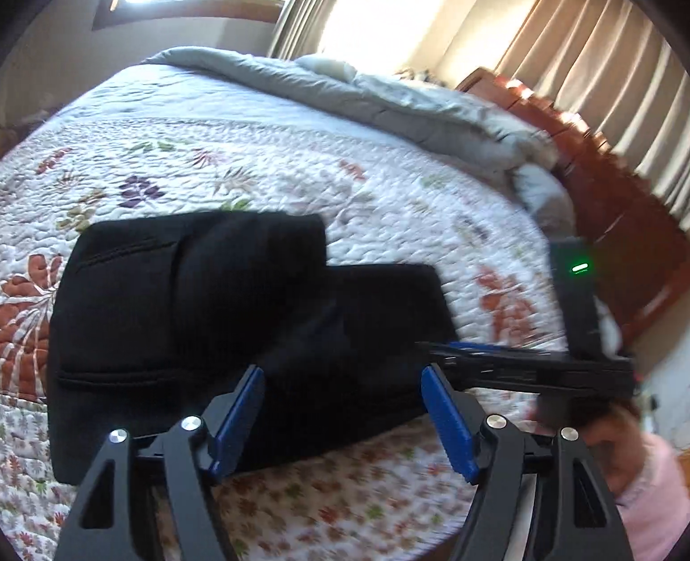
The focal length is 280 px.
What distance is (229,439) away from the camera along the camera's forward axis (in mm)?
67

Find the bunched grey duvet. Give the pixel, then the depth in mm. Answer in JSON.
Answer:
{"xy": [432, 107], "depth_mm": 803}

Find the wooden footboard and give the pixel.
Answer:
[611, 179]

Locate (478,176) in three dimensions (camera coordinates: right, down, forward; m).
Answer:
(0.472, -0.376, 0.844)

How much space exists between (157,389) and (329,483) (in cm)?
13.0

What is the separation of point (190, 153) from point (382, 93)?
0.780 meters

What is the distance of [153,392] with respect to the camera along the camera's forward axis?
4.86 inches

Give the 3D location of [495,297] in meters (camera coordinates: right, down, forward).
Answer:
(0.238, 0.024, 0.388)

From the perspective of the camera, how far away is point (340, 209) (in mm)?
382

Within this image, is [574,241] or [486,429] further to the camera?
[574,241]

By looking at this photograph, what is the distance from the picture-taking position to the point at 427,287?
29.4 cm

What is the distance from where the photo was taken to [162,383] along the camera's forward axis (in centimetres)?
12.8

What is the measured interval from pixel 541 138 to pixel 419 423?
1362 millimetres

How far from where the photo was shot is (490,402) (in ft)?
0.837

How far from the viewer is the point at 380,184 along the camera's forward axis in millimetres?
506

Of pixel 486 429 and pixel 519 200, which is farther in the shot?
pixel 519 200

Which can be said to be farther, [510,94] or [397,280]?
[510,94]

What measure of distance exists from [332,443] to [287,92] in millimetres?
1084

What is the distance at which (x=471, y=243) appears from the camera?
478 millimetres
